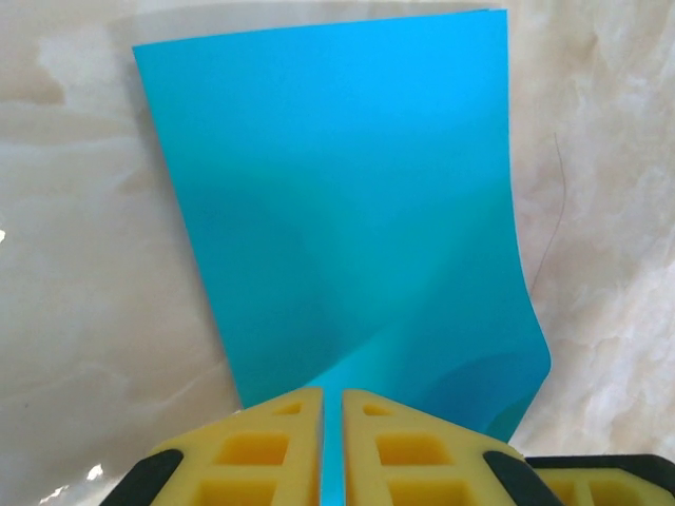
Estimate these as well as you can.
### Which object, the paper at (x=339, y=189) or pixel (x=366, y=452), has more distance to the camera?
The paper at (x=339, y=189)

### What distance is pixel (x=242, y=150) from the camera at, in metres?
0.086 metres

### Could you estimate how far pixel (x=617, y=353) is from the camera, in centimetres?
18.4 centimetres

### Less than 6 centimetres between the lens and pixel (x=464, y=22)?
Nope

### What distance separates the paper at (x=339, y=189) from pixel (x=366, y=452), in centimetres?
5.9 centimetres

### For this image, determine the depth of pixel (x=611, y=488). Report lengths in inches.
3.5 inches

